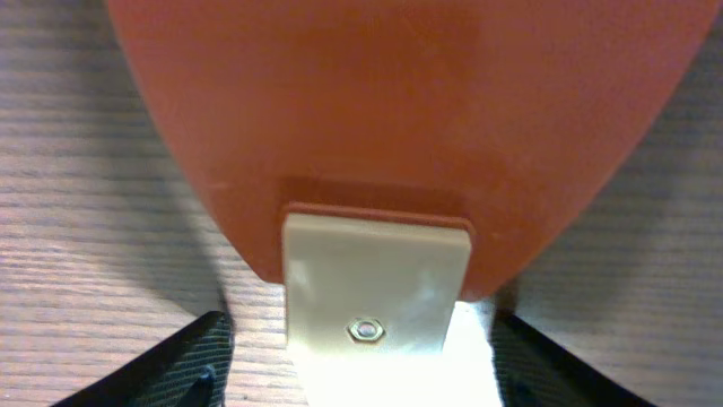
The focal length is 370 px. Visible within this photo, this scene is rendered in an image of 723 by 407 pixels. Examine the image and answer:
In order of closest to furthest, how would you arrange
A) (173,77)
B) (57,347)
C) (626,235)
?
(173,77) → (626,235) → (57,347)

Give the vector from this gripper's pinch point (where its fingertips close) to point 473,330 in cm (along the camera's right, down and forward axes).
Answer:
(3.0, 0.0, 0.2)

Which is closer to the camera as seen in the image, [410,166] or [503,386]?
[410,166]

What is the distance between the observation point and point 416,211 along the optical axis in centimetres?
6.8

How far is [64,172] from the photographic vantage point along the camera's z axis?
8.4 centimetres

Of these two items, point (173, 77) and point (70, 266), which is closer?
point (173, 77)

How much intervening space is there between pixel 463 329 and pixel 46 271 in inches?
4.40

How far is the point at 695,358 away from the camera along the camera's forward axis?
0.320 feet

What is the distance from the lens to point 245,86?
0.061 m

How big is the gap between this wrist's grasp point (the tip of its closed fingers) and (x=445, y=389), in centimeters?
3.5

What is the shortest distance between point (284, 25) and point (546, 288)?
0.082 m

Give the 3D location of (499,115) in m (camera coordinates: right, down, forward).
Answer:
(0.023, -0.015, 0.061)

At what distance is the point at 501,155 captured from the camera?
63 mm

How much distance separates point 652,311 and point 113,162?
0.441ft

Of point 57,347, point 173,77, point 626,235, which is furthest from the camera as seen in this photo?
point 57,347

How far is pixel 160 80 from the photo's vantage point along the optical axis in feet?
0.201

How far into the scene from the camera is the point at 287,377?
0.109 m

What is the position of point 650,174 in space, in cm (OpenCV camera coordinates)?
(6.0, -0.6, 7.6)

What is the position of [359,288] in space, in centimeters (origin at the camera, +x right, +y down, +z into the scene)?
(-0.1, 1.6, 6.9)

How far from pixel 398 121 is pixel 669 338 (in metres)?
0.095

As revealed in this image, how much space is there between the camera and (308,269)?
2.67 inches

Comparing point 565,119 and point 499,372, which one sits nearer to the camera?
point 565,119

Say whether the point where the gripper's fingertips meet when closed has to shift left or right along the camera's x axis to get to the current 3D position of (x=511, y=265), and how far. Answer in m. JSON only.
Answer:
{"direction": "right", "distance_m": 0.030}

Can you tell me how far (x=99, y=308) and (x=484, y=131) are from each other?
0.110m

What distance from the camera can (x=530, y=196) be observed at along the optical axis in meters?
0.066

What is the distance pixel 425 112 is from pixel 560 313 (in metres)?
0.067

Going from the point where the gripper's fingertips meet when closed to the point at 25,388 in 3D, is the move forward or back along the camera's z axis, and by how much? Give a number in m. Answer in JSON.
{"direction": "forward", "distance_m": 0.023}
